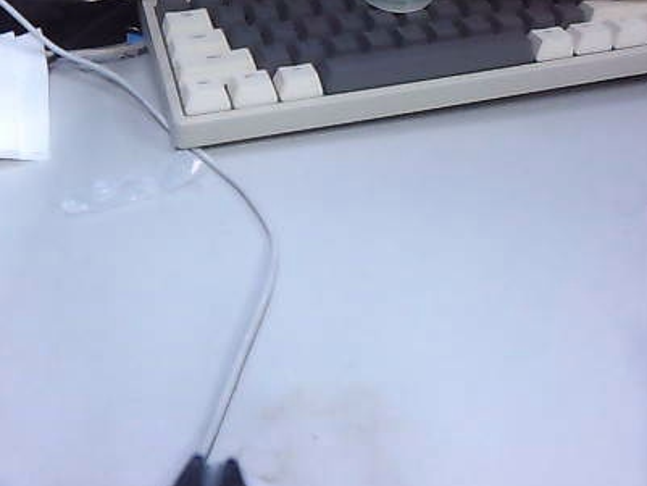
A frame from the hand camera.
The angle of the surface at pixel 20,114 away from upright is 80 deg.
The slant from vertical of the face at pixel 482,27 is 83 deg.
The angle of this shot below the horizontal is 42 deg.
